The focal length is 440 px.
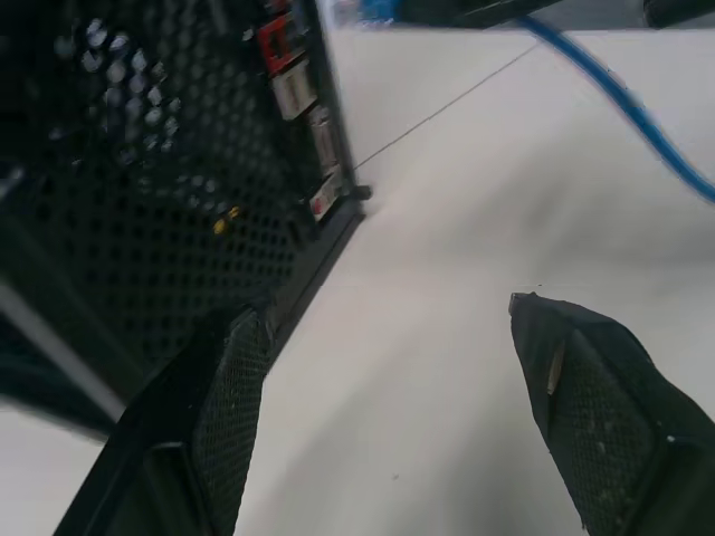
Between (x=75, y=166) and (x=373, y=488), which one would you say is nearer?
(x=75, y=166)

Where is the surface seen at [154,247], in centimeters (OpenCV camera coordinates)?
(-6.9, -0.8, 15.0)

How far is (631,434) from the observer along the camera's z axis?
60mm

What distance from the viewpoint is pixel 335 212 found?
10.37 inches

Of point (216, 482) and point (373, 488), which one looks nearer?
point (216, 482)

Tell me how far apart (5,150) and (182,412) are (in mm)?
89

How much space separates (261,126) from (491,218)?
0.491ft

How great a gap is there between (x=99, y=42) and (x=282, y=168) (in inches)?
3.78

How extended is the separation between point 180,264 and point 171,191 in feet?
0.087

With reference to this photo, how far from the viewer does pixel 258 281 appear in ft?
0.676

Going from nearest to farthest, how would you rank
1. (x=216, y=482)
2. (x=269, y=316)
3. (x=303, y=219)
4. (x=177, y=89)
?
(x=216, y=482) < (x=269, y=316) < (x=177, y=89) < (x=303, y=219)

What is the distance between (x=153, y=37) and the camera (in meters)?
0.138

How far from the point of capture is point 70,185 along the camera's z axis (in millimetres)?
120

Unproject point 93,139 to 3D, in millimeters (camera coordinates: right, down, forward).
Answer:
(-76, -38, 125)

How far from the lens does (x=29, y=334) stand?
0.387 feet

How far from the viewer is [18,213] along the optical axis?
108mm

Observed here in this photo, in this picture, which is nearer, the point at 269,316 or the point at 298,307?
the point at 269,316

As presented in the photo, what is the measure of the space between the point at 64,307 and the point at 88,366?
2.1 cm

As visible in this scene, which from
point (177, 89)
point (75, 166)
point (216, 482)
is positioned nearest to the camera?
point (216, 482)

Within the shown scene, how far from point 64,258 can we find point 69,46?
5.7 cm

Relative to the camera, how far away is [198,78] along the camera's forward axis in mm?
157

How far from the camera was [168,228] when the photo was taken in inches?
6.08

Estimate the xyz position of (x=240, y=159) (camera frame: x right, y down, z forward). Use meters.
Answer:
(-0.049, -0.046, 0.183)
